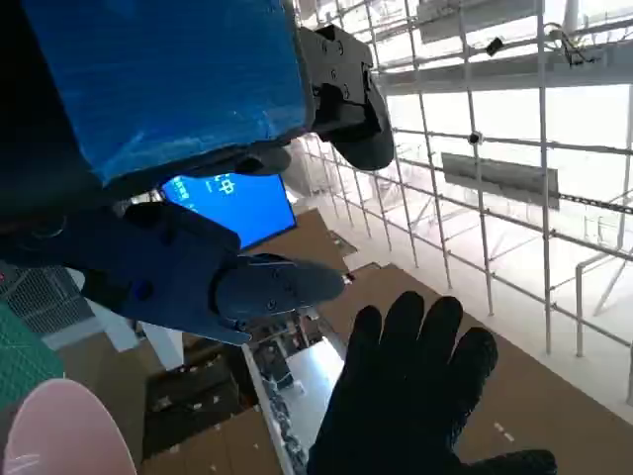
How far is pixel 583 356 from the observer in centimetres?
279.0

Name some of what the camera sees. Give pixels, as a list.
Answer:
- pink bowl (58, 435)

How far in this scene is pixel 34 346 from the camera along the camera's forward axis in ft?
1.602

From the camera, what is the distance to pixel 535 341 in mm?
3158

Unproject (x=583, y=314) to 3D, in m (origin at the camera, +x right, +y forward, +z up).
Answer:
(2.057, 2.949, -0.570)

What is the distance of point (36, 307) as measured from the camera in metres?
1.168

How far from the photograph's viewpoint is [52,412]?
0.314 m

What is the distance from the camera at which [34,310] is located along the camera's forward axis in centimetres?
116.6

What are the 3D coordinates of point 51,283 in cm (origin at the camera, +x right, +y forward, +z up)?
(-81.4, 118.8, -13.5)

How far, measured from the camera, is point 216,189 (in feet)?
3.551

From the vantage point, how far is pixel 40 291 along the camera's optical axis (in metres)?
1.177

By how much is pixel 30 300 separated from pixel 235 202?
706 mm
